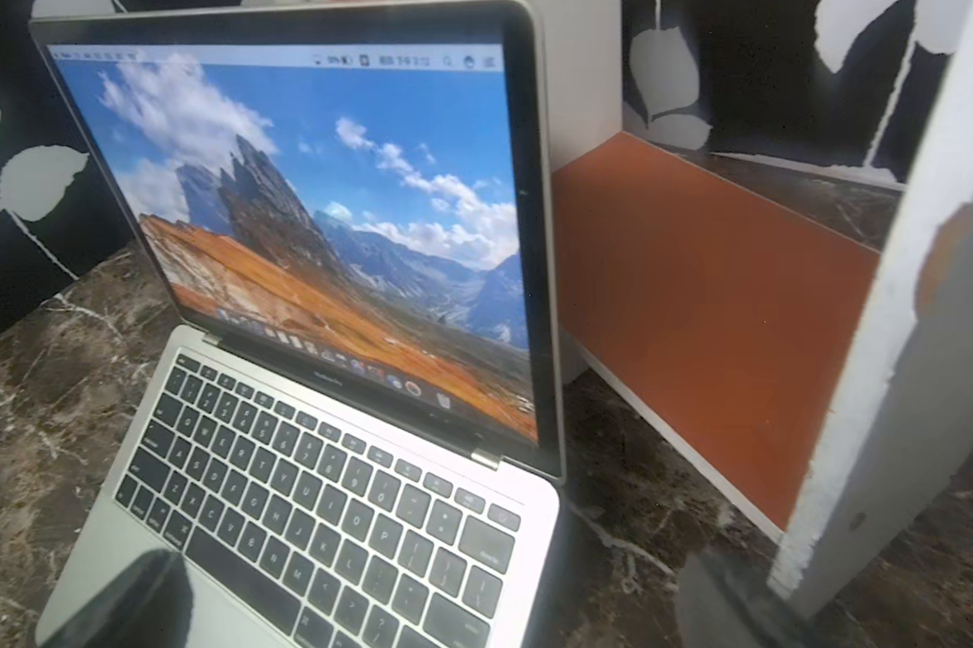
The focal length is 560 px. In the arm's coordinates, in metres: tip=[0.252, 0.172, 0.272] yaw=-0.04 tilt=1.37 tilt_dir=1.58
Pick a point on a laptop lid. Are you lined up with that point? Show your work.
Laptop lid: pixel (315, 146)
Going straight down, the gripper lands: below the picture
Offset right in the picture ≈ -0.046 m
Offset up in the picture ≈ 0.156 m
Picture right, in the arm's axes = (cos(yaw), sin(yaw)) = (cos(-0.04), sin(-0.04)) = (0.999, -0.040)
Picture up, in the arm's axes = (-sin(yaw), cos(yaw)) = (0.040, 0.999)
Move = offset right × picture right + offset up × picture up = -0.046 × (0.999, -0.040) + 0.156 × (0.040, 0.999) = (-0.040, 0.158) m
Goal = tip + move = (0.252, 0.172) + (-0.040, 0.158) = (0.212, 0.330) m
Length of the move = √((-0.040)² + 0.158²) = 0.163 m
Lined up (within 0.02 m)? 0.163 ≥ 0.02, so no
